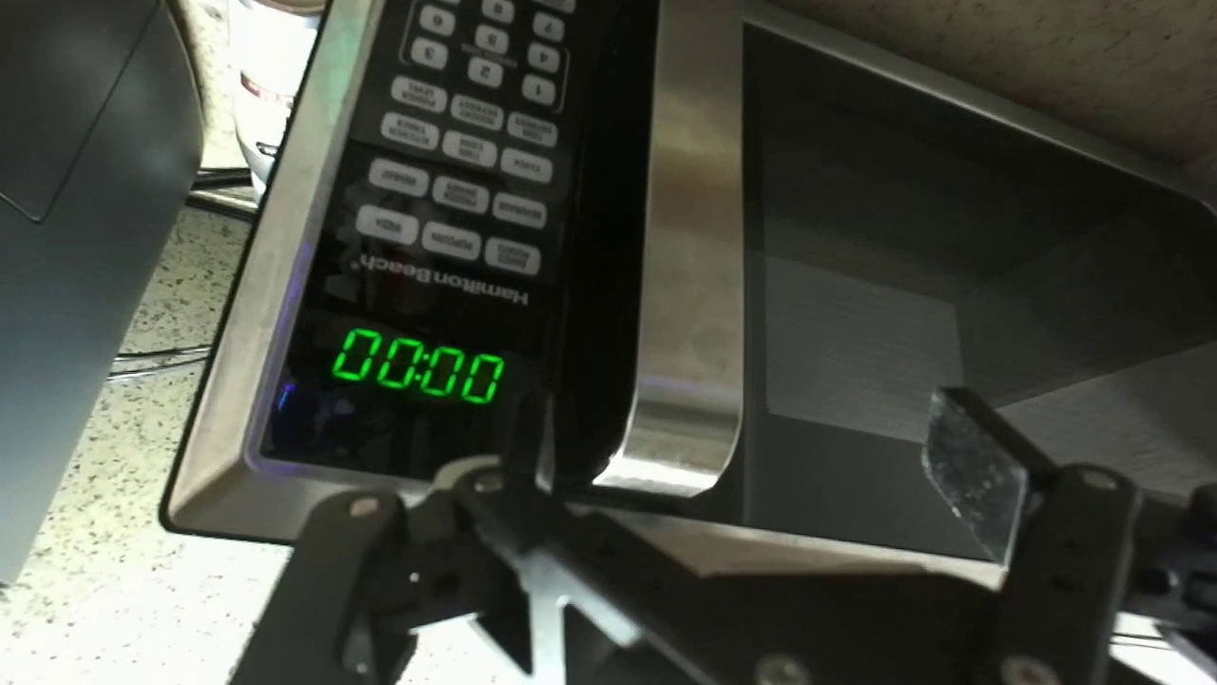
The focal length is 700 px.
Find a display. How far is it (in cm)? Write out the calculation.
Position in the image: (433, 372)
Edges: (339, 351), (498, 381)
Size in pixels = √((498 − 339)² + (381 − 351)²) = 162 px
Physical size ≈ 4.3 cm
Distance = focal length × physical size / size in pixels = 700 × 4.3 / 162 = 18.6 cm
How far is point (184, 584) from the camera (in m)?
0.450
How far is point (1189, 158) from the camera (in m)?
0.418
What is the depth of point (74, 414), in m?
0.371
